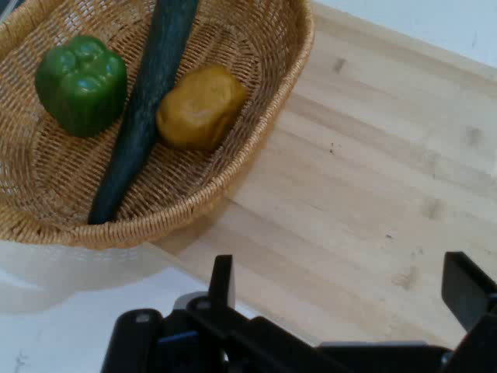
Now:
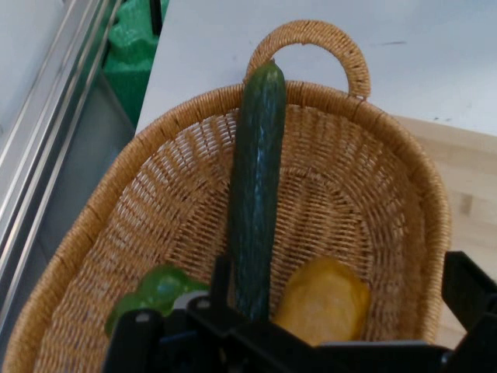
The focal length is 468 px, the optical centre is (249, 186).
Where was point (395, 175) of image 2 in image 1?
[288, 26]
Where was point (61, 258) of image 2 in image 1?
[7, 25]
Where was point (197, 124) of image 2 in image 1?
out of view
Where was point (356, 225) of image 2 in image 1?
[252, 64]
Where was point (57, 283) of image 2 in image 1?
[1, 45]
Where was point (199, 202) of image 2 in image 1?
[130, 30]
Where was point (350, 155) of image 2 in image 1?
[260, 13]
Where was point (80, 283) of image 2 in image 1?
[19, 55]
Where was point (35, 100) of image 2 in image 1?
out of view
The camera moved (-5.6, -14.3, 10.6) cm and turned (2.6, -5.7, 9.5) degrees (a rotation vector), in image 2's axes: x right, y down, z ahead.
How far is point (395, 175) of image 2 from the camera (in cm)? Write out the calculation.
In image 1: (288, 26)
Lens distortion: small
Without the rotation = (288, 26) rotated by (-2.6, 5.7, -9.5) degrees = (309, 40)
Disparity in y = 40 - 175 = -135 px
Pixels from centre = 40 - 186 = -146 px
Depth = (focal length * move down - pixels from centre * move ahead) / disparity = (468 * (-14.3) - (-146) * 10.6) / (-135) = (-6692.4 - (-1547.6)) / (-135) = -5144.8 / (-135) = 38.1 cm
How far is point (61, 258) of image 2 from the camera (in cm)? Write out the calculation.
In image 1: (7, 25)
Lens distortion: small
Without the rotation = (7, 25) rotated by (-2.6, 5.7, -9.5) degrees = (46, 91)
Disparity in y = 91 - 258 = -167 px
Pixels from centre = 91 - 186 = -95 px
Depth = (focal length * move down - pixels from centre * move ahead) / disparity = (468 * (-14.3) - (-95) * 10.6) / (-167) = (-6692.4 - (-1007)) / (-167) = -5685.4 / (-167) = 34.0 cm
